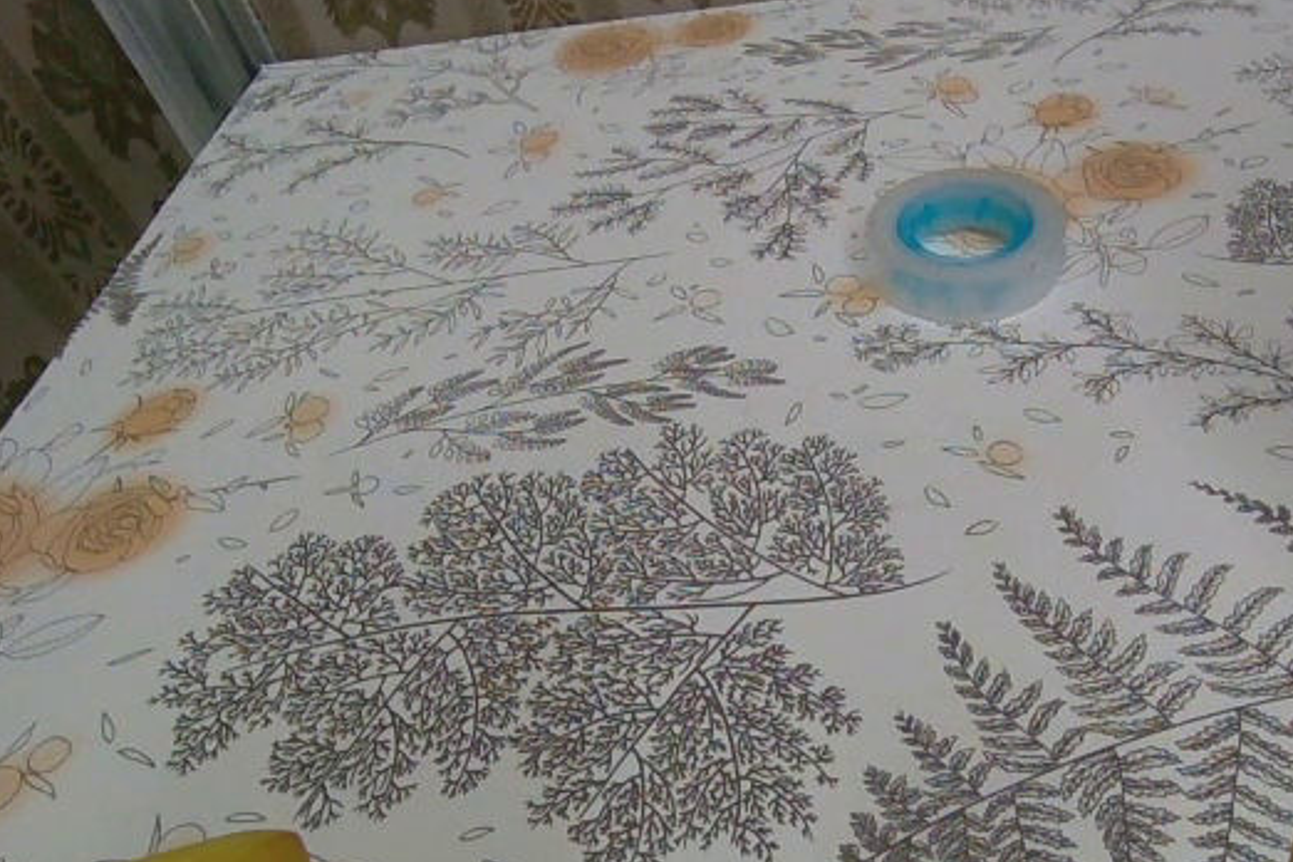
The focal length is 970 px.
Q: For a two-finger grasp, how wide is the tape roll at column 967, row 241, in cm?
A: 4.9 cm
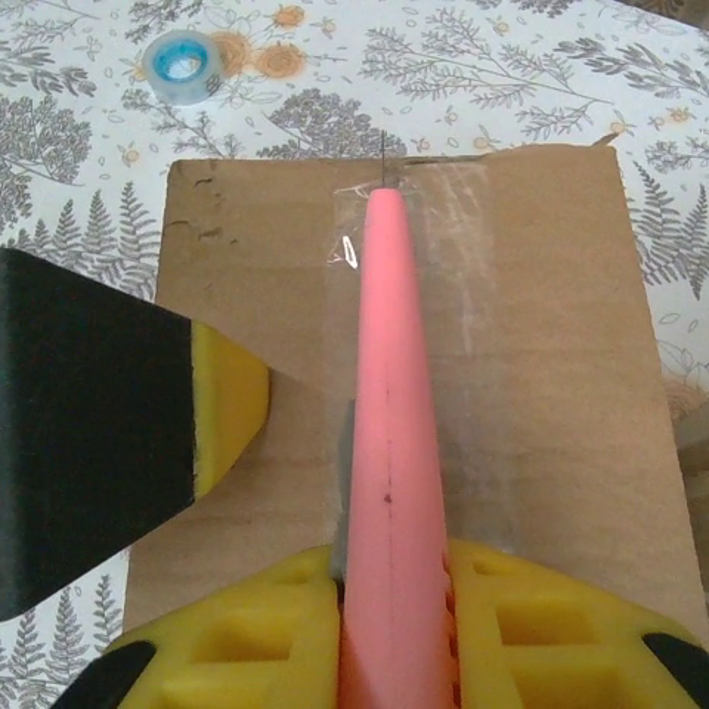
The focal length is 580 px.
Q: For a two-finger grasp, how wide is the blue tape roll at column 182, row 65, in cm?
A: 5.2 cm
